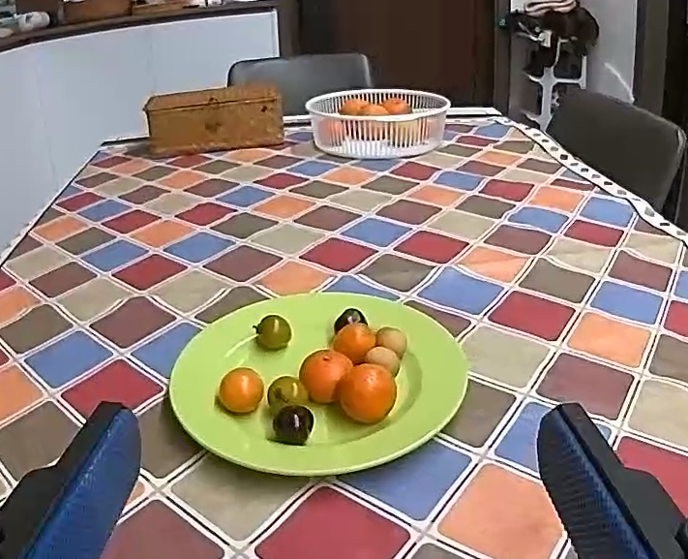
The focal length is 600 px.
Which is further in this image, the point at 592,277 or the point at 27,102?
the point at 27,102

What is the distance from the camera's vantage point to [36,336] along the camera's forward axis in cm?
51.8

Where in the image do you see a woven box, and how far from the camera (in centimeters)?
(211, 116), 103.5 centimeters

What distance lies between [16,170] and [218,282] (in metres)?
1.45

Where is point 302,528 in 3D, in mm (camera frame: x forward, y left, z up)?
(330, 24, -147)

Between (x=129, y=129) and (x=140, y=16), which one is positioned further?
(x=129, y=129)

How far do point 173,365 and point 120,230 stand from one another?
0.37 m

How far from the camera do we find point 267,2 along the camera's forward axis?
194.0 centimetres

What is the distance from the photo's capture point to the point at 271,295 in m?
0.57

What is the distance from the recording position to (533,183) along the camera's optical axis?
0.82 metres

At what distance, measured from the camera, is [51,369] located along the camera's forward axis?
472mm

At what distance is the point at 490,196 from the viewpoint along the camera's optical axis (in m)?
0.80

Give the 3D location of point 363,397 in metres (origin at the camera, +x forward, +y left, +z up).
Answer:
(0.390, -0.013, -0.078)

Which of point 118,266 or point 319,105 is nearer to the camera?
point 118,266

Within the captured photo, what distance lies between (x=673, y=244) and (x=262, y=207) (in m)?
0.54

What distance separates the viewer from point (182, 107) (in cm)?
102.0

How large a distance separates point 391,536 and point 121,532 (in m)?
0.16

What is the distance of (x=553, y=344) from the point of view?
0.48 metres
